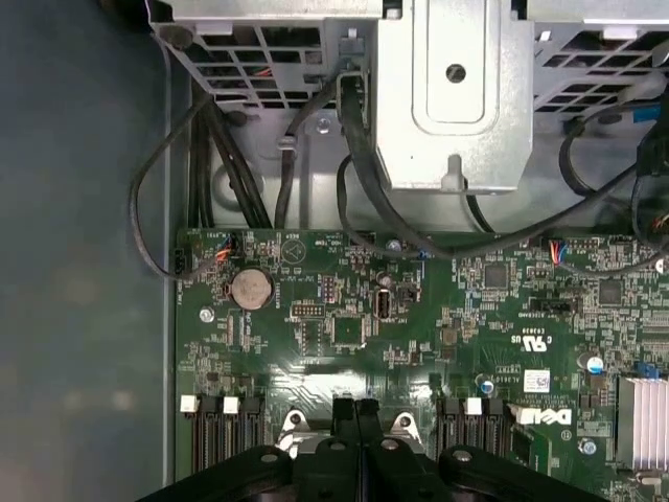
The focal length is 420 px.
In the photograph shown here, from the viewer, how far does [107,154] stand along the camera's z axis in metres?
0.15

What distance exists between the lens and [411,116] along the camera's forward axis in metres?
0.13

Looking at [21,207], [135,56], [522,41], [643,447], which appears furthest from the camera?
[643,447]

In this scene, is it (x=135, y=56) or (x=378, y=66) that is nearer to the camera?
(x=378, y=66)

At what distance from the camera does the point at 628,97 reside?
0.18 meters

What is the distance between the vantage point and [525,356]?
209mm

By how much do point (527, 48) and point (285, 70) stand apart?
0.09 m

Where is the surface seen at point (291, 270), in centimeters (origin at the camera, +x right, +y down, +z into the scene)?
(-2.1, 0.7, 21.0)

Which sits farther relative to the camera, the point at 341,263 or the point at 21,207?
the point at 341,263

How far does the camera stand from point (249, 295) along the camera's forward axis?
0.20m

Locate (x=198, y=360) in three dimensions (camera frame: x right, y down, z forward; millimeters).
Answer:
(-69, 54, 212)

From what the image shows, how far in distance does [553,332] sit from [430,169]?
13.2 cm

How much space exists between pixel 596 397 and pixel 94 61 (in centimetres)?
26.4

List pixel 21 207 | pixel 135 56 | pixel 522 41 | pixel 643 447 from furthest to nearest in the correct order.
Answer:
pixel 643 447
pixel 135 56
pixel 522 41
pixel 21 207

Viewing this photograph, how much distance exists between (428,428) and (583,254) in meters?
0.12

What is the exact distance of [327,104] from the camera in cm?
20.8

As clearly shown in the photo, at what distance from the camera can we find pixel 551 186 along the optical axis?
0.22 m

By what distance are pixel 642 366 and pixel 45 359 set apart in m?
0.25

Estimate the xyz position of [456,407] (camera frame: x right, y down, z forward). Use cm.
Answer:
(5.8, 7.1, 19.2)

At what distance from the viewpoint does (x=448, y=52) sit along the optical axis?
0.13 m

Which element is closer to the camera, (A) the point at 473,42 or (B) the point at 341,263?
(A) the point at 473,42

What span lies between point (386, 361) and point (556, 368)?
0.283 feet

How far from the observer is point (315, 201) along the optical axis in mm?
223
